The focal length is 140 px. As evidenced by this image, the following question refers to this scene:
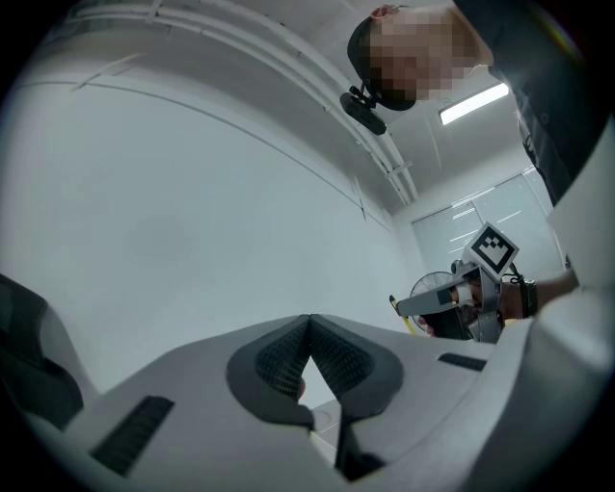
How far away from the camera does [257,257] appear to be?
1.764 ft

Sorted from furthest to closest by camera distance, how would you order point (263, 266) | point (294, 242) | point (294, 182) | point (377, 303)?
1. point (377, 303)
2. point (294, 182)
3. point (294, 242)
4. point (263, 266)

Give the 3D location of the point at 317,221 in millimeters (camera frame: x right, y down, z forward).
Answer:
(61, -147, 872)

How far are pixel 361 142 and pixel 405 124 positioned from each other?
4.220 feet

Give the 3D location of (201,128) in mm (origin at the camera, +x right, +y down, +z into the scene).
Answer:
(-528, -589, 511)

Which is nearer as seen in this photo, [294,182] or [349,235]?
[294,182]

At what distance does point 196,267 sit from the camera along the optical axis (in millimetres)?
381

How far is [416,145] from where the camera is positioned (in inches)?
75.95

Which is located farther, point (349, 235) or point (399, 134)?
point (399, 134)

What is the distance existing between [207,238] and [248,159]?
48.3 centimetres

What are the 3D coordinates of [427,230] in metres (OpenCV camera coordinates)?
(1.994, -0.256, 2.011)

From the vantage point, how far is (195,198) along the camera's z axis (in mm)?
433

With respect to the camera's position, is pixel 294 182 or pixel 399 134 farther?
pixel 399 134

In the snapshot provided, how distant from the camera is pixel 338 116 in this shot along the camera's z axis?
1.043 meters

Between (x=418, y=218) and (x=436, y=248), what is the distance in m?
0.602

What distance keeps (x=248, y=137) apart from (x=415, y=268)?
2694mm

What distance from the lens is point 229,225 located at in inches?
19.72

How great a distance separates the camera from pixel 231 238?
491 millimetres

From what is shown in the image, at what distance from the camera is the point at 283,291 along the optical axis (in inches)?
22.15

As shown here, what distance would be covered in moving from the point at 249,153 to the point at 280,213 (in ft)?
1.271

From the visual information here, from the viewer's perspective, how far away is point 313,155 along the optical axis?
1182mm

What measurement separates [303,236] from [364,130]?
4.383ft

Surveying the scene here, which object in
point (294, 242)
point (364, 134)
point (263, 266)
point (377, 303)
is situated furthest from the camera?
point (364, 134)
